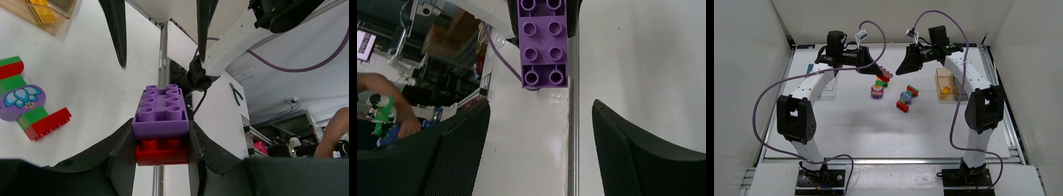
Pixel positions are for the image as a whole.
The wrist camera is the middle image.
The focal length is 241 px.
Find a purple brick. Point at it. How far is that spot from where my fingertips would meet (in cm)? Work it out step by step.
Where the fingertips would meet: at (540, 103), depth ≈ 14.9 cm
Purple brick: at (543, 38), depth ≈ 15.9 cm
Ahead = object depth - fingertip depth = 15.9 - 14.9 = 1.0 cm
Right of the fingertips ≈ 0.1 cm
Down from the fingertips ≈ -4.2 cm
Total distance = √(ahead² + right² + down²) = √(1.0² + 0.1² + (-4.2)²) = 4.3 cm
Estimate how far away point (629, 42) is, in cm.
48.0
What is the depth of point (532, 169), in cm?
59.2
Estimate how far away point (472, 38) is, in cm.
405.1
